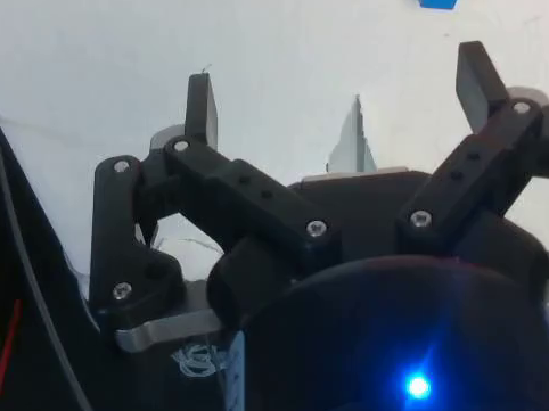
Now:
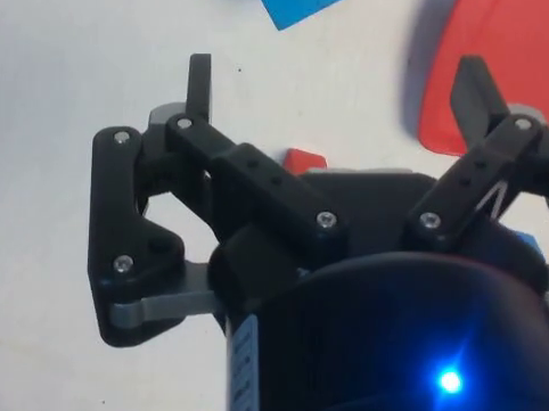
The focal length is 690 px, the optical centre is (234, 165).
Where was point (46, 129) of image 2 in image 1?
out of view
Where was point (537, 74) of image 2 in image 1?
out of view
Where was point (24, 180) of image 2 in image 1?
out of view
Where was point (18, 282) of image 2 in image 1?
[24, 87]
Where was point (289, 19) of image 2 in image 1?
out of view
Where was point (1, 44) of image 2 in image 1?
out of view
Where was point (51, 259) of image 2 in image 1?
[38, 60]
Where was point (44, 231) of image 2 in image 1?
[21, 35]
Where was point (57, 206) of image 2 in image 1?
[19, 9]
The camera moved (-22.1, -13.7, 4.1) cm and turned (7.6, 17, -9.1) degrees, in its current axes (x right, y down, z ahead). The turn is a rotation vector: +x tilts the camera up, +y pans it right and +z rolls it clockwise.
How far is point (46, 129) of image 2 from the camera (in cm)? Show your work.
Same point in image 1: out of view, so can't triangulate
Depth by eye ≈ 48.1 cm
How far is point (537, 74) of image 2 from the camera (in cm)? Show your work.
Same point in image 1: out of view, so can't triangulate
Depth by eye ≈ 47.3 cm
